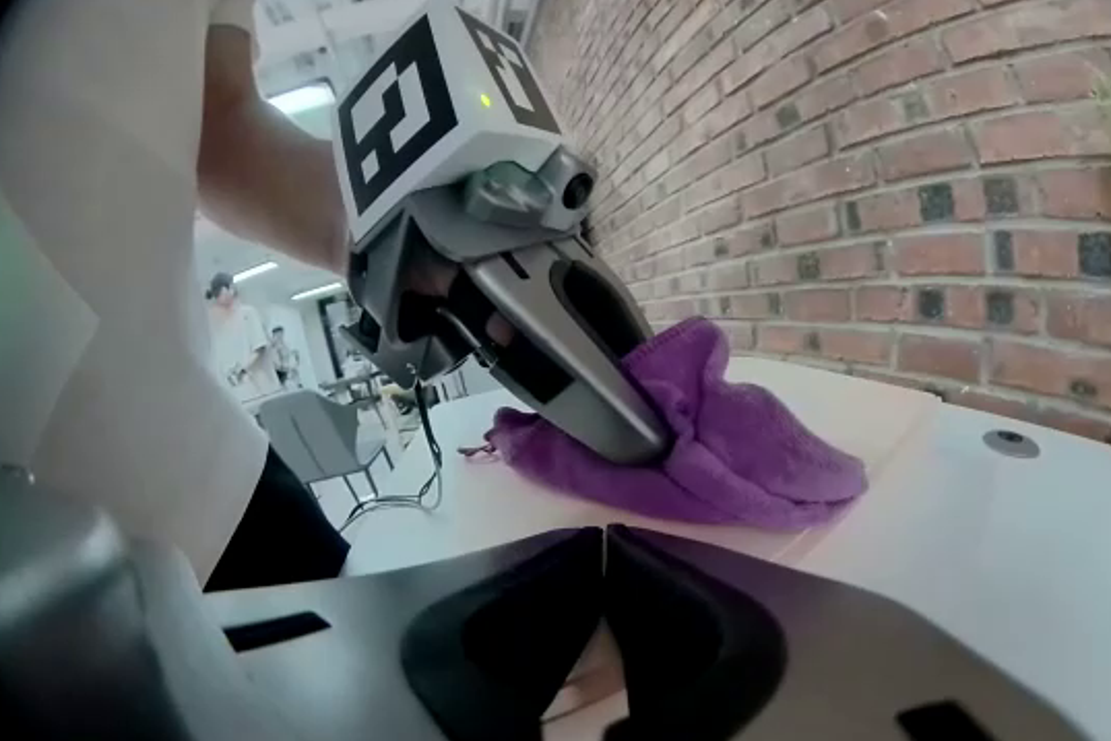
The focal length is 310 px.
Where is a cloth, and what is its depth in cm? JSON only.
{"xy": [742, 463], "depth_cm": 12.5}
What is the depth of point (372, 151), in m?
0.10
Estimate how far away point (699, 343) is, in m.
0.14
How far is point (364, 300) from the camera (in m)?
0.12
